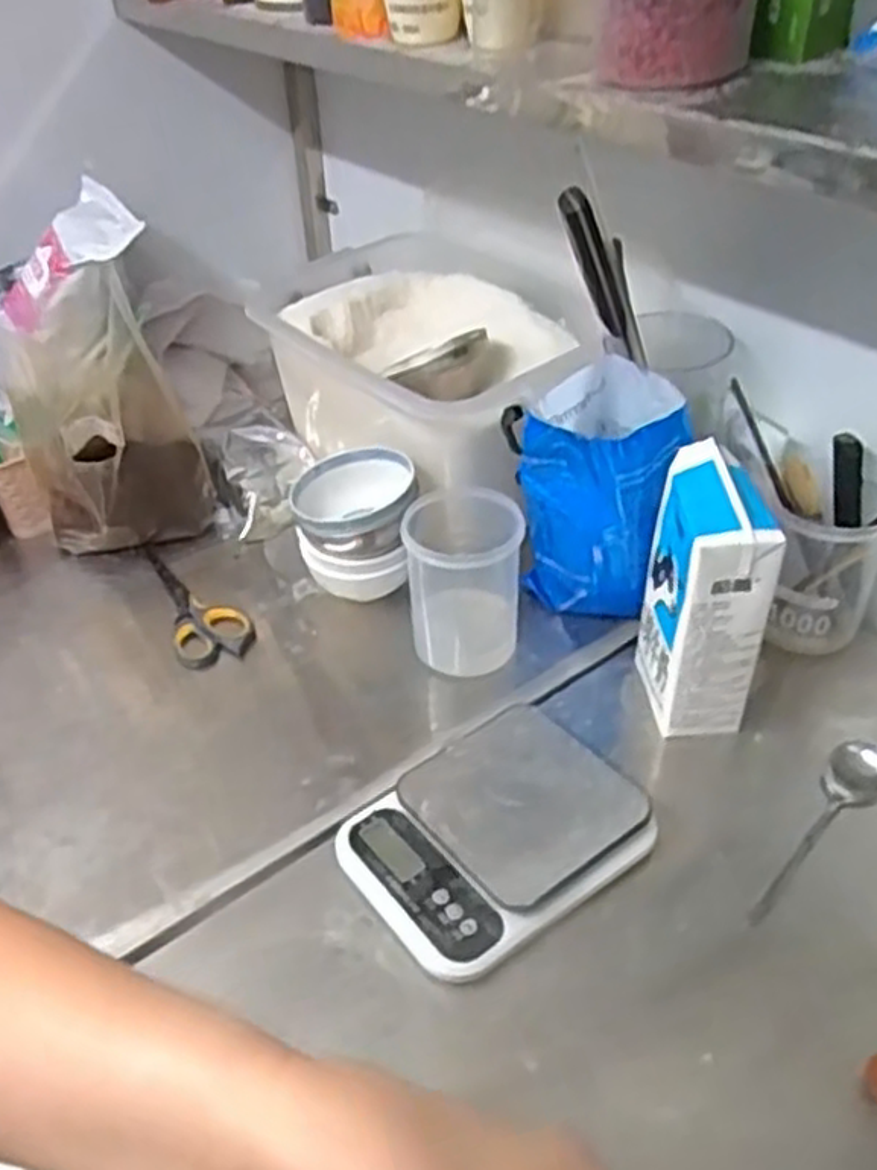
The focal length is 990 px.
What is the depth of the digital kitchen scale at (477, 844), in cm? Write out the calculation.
Edges: (381, 921), (604, 758)
Physical size ≈ 19.8 cm
Size in the image = √((604 − 381)² + (921 − 758)²) = 276 px
Depth = focal length × physical size / size in the image = 990 × 19.8 / 276 = 71.0 cm
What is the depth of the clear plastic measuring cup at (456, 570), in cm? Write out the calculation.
Edges: (463, 486), (463, 678)
Physical size ≈ 16.4 cm
Size in the image = 678 − 486 = 192 px
Depth = focal length × physical size / size in the image = 990 × 16.4 / 192 = 84.6 cm
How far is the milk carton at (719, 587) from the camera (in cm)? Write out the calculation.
Edges: (717, 442), (660, 734)
Physical size ≈ 22.8 cm
Size in the image = √((717 − 660)² + (734 − 442)²) = 298 px
Depth = focal length × physical size / size in the image = 990 × 22.8 / 298 = 75.7 cm
